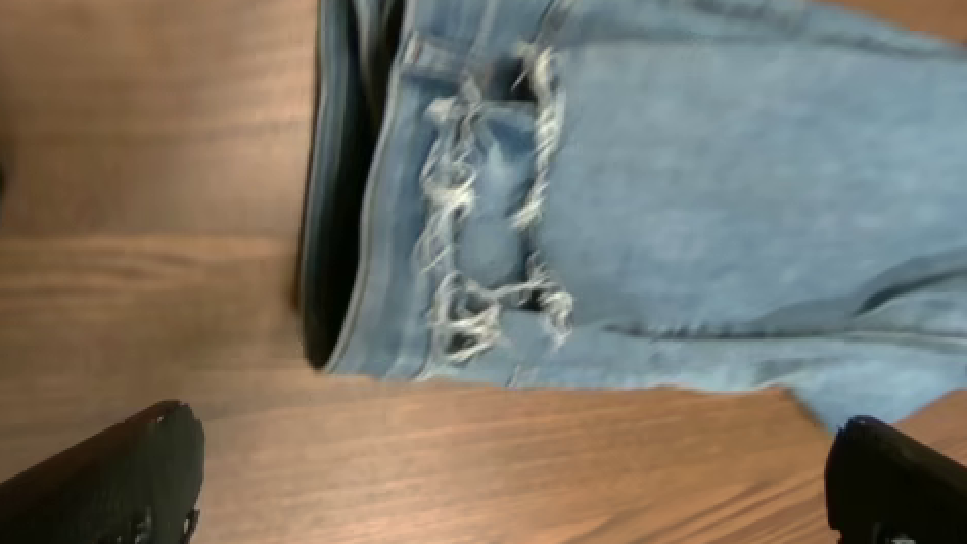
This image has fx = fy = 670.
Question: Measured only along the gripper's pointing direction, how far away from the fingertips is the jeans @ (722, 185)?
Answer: 26.5 cm

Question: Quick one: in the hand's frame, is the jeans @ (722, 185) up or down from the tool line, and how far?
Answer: Down 8.0 cm

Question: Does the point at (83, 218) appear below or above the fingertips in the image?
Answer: Above

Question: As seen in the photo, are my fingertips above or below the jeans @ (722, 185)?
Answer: Below

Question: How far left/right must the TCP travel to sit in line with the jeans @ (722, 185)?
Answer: Right 11.3 cm

